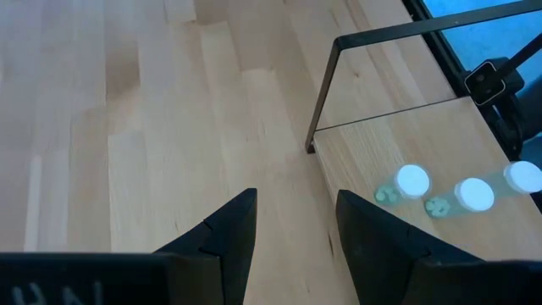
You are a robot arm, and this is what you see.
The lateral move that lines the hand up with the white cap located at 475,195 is 152 mm to the right.
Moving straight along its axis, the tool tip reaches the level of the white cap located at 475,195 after 99 mm.
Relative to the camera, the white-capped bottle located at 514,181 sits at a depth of 225 mm.
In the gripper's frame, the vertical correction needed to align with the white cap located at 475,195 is 50 mm down.
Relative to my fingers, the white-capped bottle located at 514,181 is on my right.
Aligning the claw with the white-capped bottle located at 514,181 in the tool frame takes 190 mm to the right and 42 mm down.
